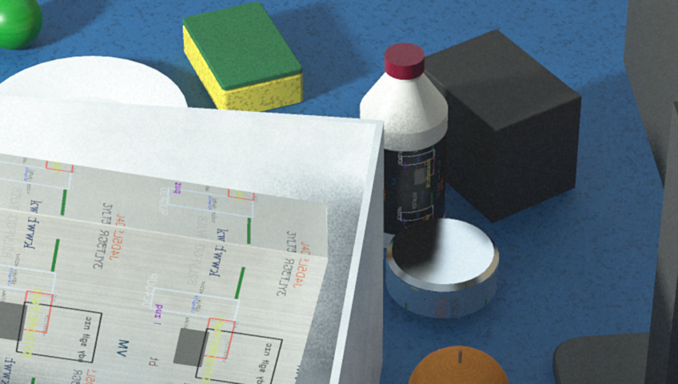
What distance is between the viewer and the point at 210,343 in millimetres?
1502

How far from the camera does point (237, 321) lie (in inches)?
58.71

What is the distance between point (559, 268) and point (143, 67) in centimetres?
41.5

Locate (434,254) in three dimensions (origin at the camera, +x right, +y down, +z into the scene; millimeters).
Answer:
(72, 47, 1732)

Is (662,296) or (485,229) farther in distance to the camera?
(485,229)

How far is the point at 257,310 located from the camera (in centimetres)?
148.6

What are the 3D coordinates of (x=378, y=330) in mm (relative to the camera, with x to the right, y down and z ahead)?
(28, 98, 1634)

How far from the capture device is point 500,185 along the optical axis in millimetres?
1795

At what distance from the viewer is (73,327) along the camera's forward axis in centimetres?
149.2

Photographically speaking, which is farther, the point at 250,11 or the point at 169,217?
the point at 250,11

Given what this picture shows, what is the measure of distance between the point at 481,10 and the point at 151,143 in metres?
0.548

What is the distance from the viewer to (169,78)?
197.4 centimetres

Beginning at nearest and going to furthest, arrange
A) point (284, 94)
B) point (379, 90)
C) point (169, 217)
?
point (169, 217) → point (379, 90) → point (284, 94)

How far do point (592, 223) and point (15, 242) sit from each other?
0.545m

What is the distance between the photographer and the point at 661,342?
5.086ft

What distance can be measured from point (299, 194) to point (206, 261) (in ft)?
0.505

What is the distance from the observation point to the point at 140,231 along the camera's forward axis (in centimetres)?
144.5
